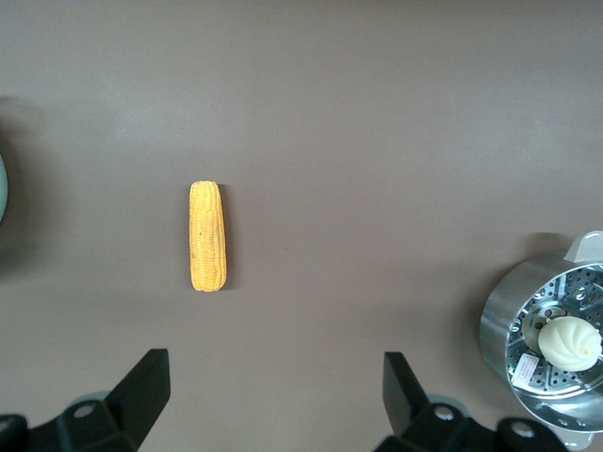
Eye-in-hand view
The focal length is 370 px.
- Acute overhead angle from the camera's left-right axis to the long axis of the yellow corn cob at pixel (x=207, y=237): 90°
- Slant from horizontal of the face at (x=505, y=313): 88°
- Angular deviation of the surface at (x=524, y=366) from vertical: 84°
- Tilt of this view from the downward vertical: 7°
